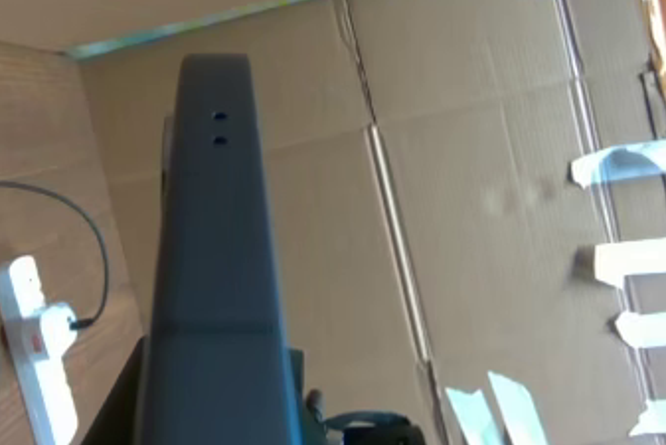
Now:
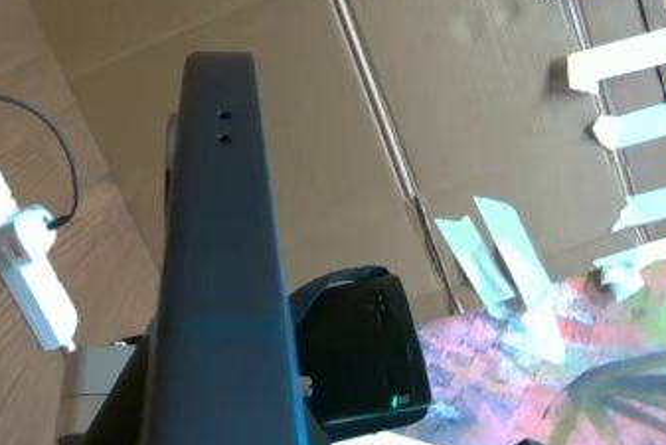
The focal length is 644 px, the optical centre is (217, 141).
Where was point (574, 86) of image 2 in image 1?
[599, 276]
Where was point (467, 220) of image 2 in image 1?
[479, 395]
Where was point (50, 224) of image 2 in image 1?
[72, 324]
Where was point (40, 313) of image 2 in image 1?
[44, 413]
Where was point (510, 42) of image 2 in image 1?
[540, 223]
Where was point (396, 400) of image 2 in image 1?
moved
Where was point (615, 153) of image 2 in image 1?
[637, 352]
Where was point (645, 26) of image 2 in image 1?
out of view
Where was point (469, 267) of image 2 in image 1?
out of view
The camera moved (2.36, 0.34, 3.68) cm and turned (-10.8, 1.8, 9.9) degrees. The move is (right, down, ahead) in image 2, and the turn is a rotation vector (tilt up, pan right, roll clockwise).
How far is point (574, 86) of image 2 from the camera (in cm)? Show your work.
Same point in image 1: (599, 276)
Lens distortion: small
Corrected for the turn = (599, 276) rotated by (10.8, -1.8, -9.9) degrees = (575, 88)
Shift in y = 88 - 86 = 2 px, too small to triangulate
Depth by eye: about 94.1 cm
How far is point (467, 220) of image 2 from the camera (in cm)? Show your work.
Same point in image 1: (479, 395)
Lens distortion: small
Corrected for the turn = (479, 395) rotated by (10.8, -1.8, -9.9) degrees = (471, 218)
Shift in x = 471 - 467 = 4 px, too small to triangulate
Depth by eye: about 101.1 cm
